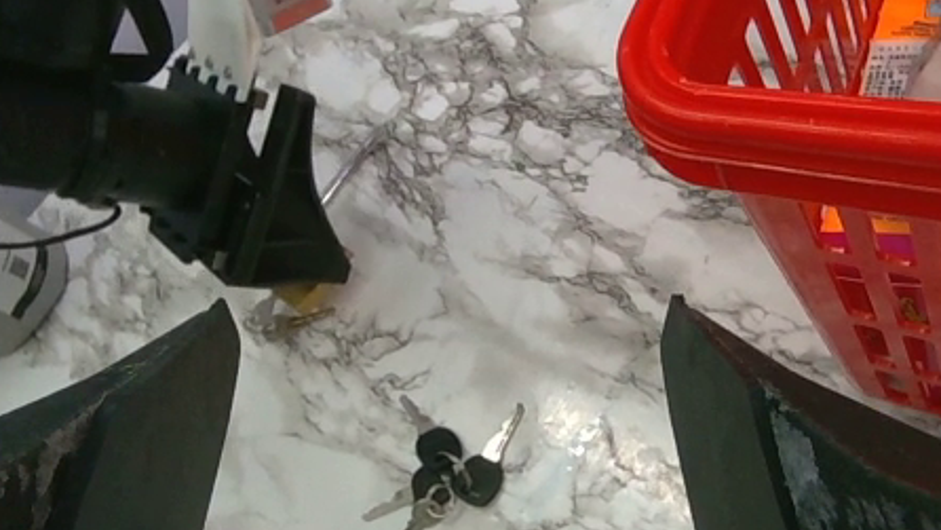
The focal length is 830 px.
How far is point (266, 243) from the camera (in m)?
0.41
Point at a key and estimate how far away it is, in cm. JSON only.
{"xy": [477, 488], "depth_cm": 39.9}
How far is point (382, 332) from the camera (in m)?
0.48
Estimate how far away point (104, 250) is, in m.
0.62
